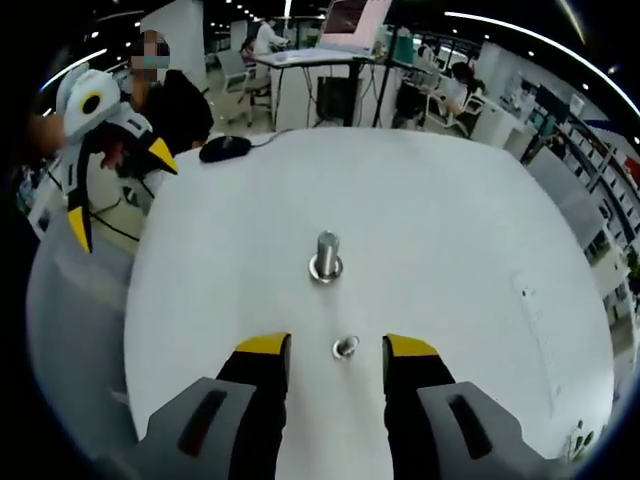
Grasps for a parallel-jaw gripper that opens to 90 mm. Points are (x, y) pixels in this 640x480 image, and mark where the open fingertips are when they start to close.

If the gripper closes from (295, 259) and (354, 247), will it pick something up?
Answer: Yes

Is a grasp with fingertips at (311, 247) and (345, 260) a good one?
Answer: Yes

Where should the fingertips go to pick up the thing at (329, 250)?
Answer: [[296, 254], [356, 261]]

